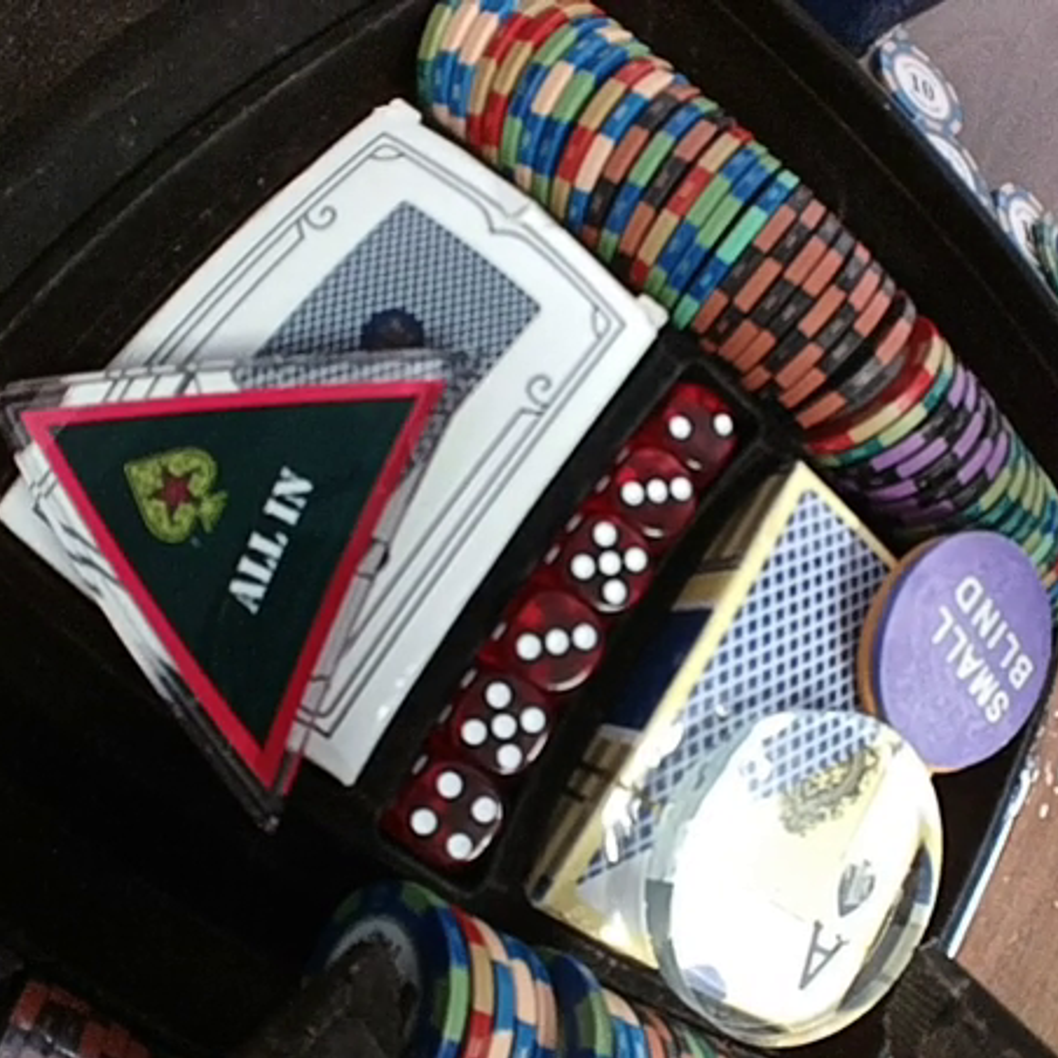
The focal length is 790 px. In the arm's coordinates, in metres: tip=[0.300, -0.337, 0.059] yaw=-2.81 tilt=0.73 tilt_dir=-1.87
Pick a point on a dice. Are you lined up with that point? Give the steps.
Dice: at (445, 813)
Going straight down, the gripper lands at: (579, 944)
Offset right in the picture ≈ -0.019 m
Offset up in the picture ≈ 0.020 m
Picture right, in the arm's axes = (cos(yaw), sin(yaw)) = (cos(-2.81), sin(-2.81)) = (-0.946, -0.326)
Picture up, in the arm's axes = (-sin(yaw), cos(yaw)) = (0.326, -0.946)
Move = offset right * picture right + offset up * picture up = -0.019 * (-0.946, -0.326) + 0.020 * (0.326, -0.946) = (0.024, -0.013) m
Target = tip + move = (0.300, -0.337) + (0.024, -0.013) = (0.324, -0.350) m
Distance to move = sqrt(0.024^2 + (-0.013)^2) = 0.027 m
Lined up (within 0.02 m)? 0.027 >= 0.02, so no
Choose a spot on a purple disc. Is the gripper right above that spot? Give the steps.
Purple disc: at (960, 649)
Going straight down, the gripper lands at: (579, 944)
Offset right in the picture ≈ 0.072 m
Offset up in the picture ≈ 0.047 m
Picture right, in the arm's axes = (cos(yaw), sin(yaw)) = (cos(-2.81), sin(-2.81)) = (-0.946, -0.326)
Picture up, in the arm's axes = (-sin(yaw), cos(yaw)) = (0.326, -0.946)
Move = offset right * picture right + offset up * picture up = 0.072 * (-0.946, -0.326) + 0.047 * (0.326, -0.946) = (-0.053, -0.068) m
Target = tip + move = (0.300, -0.337) + (-0.053, -0.068) = (0.247, -0.405) m
Distance to move = sqrt((-0.053)^2 + (-0.068)^2) = 0.086 m
Lined up (within 0.02 m)? 0.086 >= 0.02, so no
